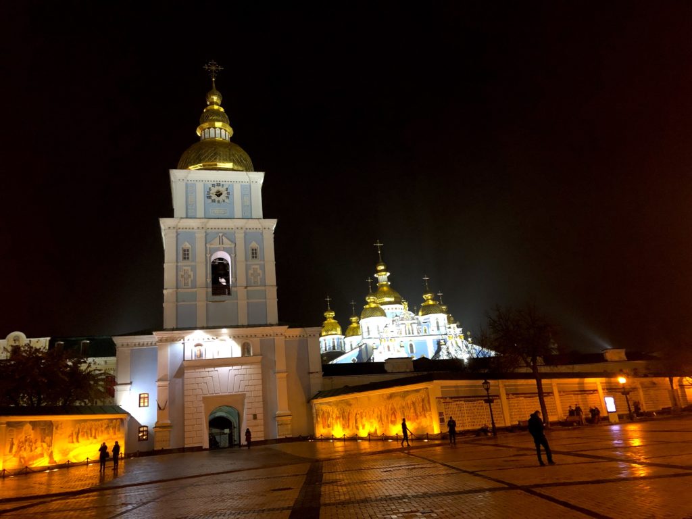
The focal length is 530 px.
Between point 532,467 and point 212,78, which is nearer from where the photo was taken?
point 532,467

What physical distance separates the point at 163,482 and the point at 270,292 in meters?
21.6

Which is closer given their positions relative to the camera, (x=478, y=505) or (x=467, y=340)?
(x=478, y=505)

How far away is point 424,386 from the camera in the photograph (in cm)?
2536

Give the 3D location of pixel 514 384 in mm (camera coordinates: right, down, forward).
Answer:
(9150, 6766, 28891)

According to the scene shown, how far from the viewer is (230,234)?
37406mm

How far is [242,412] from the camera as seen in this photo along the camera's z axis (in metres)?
33.8

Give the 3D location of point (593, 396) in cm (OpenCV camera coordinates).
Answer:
(1506, 832, 3238)

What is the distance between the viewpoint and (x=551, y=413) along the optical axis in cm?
3022

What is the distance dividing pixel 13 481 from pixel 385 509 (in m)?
15.9

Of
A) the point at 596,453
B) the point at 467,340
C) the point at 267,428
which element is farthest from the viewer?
the point at 467,340

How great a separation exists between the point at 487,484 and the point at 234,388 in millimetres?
25609

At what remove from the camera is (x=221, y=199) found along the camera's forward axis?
1502 inches

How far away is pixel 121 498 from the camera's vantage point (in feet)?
41.4

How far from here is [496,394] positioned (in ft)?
90.9

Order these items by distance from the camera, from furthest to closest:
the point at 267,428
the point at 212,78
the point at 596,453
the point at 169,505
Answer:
the point at 212,78
the point at 267,428
the point at 596,453
the point at 169,505

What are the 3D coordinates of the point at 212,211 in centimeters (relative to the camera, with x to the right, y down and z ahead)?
(-946, -342, 3772)

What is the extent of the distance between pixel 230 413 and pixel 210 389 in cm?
335

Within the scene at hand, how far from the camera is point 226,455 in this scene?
2556 centimetres

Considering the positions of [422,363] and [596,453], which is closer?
[596,453]

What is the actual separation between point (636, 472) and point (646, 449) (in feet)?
15.5

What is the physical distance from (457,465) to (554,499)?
5.70 meters

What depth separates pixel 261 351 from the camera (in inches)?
1391
